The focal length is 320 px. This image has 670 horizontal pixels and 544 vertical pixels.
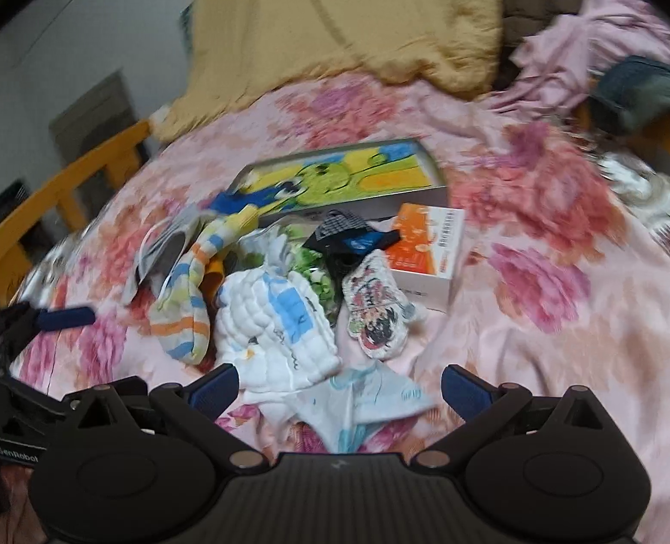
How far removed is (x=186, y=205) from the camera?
531mm

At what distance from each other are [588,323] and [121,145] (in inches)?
40.15

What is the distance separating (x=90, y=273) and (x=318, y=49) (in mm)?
861

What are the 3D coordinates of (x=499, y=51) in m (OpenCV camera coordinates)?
(0.422, -0.585, 0.598)

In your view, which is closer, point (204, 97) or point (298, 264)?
point (298, 264)

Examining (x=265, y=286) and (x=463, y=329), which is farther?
(x=265, y=286)

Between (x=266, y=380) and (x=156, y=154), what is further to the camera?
(x=156, y=154)

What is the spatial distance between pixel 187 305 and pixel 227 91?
3.184 ft

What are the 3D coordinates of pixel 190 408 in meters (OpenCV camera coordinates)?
(-0.038, 0.035, 0.071)

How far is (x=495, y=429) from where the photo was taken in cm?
6.1

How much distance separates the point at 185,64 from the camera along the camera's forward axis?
1182 mm

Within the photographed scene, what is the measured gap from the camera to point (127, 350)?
11.03 inches

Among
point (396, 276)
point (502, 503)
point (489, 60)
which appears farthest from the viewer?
point (489, 60)

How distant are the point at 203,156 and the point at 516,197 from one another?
0.645 m

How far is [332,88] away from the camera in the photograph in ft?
2.547

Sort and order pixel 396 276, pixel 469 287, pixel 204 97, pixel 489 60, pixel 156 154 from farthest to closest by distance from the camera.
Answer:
pixel 204 97 → pixel 156 154 → pixel 489 60 → pixel 396 276 → pixel 469 287

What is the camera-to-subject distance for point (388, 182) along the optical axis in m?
0.501

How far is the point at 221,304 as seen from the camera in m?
0.269

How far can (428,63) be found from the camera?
64.5cm

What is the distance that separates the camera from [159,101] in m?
1.318

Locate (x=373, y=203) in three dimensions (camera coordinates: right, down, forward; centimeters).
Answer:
(5.0, -8.8, 40.1)

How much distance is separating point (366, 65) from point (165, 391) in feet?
2.973

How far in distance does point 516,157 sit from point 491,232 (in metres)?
0.188
